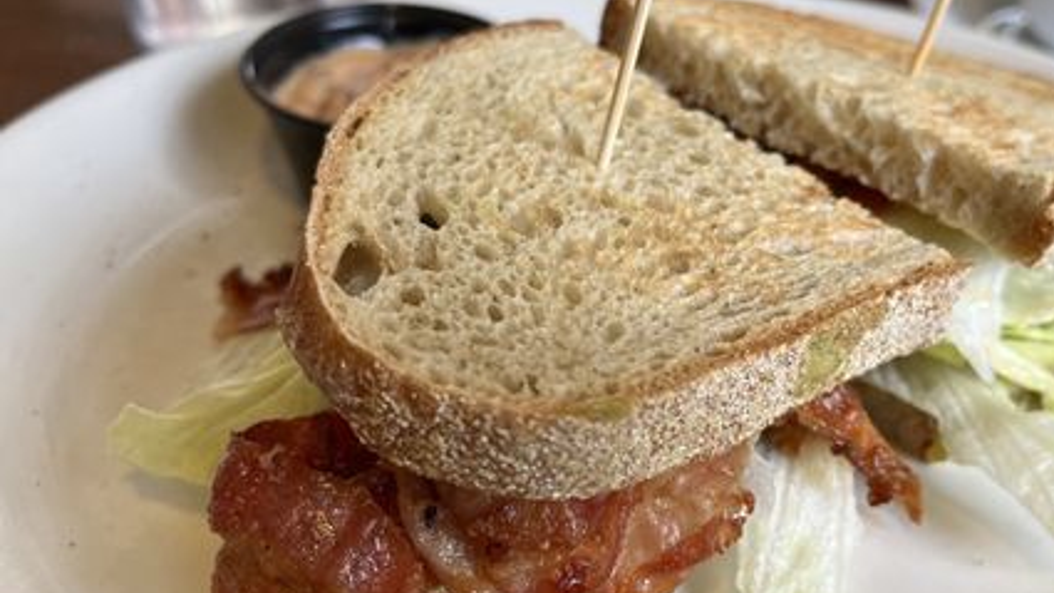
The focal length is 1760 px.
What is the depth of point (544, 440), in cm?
26.3
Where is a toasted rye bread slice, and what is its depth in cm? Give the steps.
Pixel: (581, 276)
Edge pixels: (303, 246), (943, 311)
Size in pixels = √((943 − 303)² + (311 − 246)²) = 643 px
Actual size ≈ 10.8 cm
Depth = focal length × actual size ÷ size in pixels = 1760 × 10.8 ÷ 643 = 29.6 cm
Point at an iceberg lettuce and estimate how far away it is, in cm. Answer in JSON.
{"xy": [1025, 457], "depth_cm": 31.2}
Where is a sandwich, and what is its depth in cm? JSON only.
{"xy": [648, 351], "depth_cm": 27.8}
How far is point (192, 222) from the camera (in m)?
0.37
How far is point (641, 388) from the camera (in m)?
0.27
